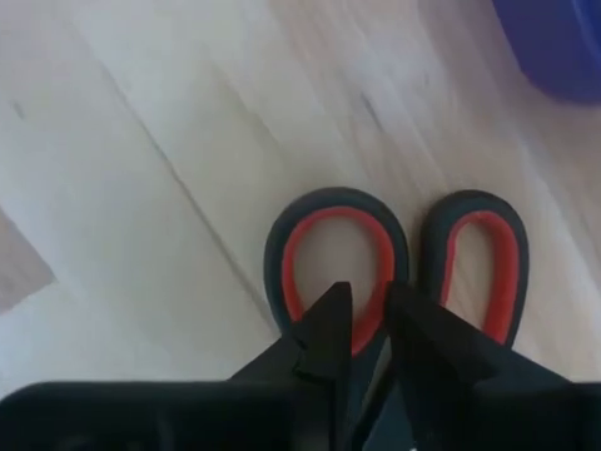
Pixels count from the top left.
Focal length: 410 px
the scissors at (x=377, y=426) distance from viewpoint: 10 cm
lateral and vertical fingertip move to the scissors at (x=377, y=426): 0 cm to the right, then 3 cm down
